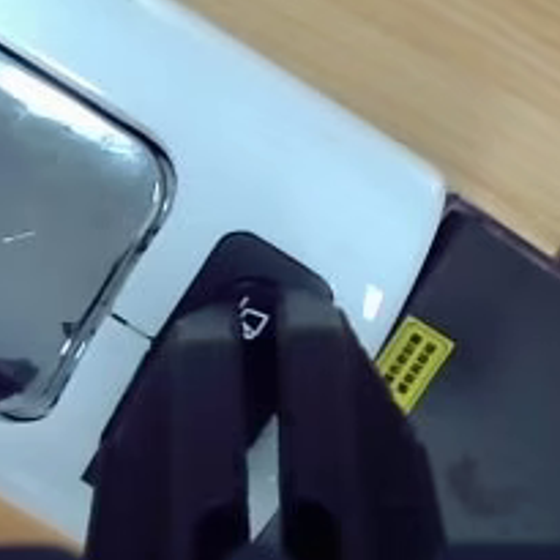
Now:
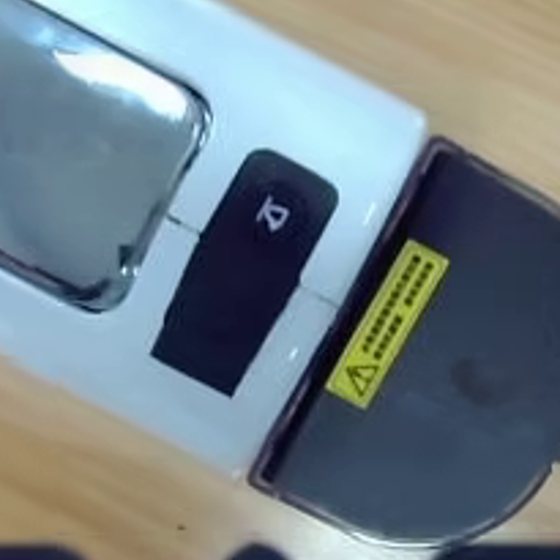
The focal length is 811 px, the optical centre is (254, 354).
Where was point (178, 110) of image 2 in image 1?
[132, 173]
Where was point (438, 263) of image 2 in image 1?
[441, 345]
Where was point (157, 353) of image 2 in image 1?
[89, 478]
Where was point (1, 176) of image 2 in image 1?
out of view
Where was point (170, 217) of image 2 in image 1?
[115, 314]
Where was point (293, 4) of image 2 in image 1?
out of view
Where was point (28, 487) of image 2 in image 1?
out of view
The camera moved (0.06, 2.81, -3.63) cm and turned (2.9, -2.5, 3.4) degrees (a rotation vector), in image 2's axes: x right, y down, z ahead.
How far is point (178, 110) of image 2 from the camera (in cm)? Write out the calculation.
Same point in image 1: (132, 173)
Lens distortion: small
Corrected for the turn = (132, 173) rotated by (-2.9, 2.5, -3.4) degrees = (160, 223)
Disparity in y = 223 − 110 = 113 px
Pixels from centre = 223 − 354 = -131 px
Depth = (focal length × move down − pixels from centre × move ahead) ÷ disparity = (811 × 2.81 − (-131) × (-3.63)) ÷ 113 = (2278.91 − 475.53) ÷ 113 = 1803.38 ÷ 113 = 16.0 cm
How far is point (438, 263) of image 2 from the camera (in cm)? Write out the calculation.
Same point in image 1: (441, 345)
Lens distortion: small
Corrected for the turn = (441, 345) rotated by (-2.9, 2.5, -3.4) degrees = (479, 374)
Disparity in y = 374 − 263 = 111 px
Pixels from centre = 374 − 354 = 20 px
Depth = (focal length × move down − pixels from centre × move ahead) ÷ disparity = (811 × 2.81 − 20 × (-3.63)) ÷ 111 = (2278.91 − (-72.6)) ÷ 111 = 2351.51 ÷ 111 = 21.2 cm
